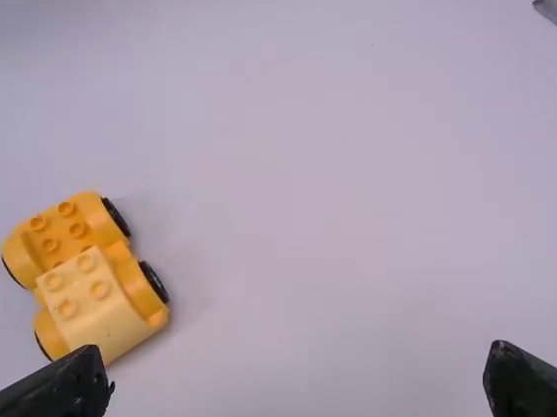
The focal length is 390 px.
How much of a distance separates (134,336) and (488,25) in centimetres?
36.7

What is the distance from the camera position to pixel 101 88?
0.297m

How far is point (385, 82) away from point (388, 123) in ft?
0.132

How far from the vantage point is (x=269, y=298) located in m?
0.224

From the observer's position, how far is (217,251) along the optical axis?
238 mm

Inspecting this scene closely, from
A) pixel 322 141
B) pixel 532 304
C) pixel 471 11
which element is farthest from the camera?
pixel 471 11

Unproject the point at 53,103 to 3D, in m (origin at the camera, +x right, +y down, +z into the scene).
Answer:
(-0.164, -0.076, 0.290)

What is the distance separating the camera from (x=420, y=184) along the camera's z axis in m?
0.260

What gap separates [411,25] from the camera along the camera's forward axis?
33.3 cm

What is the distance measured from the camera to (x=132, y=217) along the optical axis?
24.8cm

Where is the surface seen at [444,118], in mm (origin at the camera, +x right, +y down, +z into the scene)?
(124, -67, 287)

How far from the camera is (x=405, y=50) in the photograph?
319mm

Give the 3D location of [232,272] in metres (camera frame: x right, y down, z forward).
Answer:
(-0.027, 0.038, 0.231)

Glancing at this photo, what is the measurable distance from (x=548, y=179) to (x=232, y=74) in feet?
0.794

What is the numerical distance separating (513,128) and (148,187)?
0.266m

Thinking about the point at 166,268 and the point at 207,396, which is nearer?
the point at 207,396

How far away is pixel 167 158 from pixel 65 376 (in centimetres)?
20.3

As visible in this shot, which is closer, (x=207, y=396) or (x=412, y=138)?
(x=207, y=396)

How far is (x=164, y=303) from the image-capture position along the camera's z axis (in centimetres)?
20.6

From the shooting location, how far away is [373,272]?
23.1 centimetres

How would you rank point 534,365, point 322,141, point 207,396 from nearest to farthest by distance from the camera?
point 534,365, point 207,396, point 322,141

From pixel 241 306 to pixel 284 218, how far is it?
0.202 feet

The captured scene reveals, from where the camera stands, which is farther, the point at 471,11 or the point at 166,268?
the point at 471,11
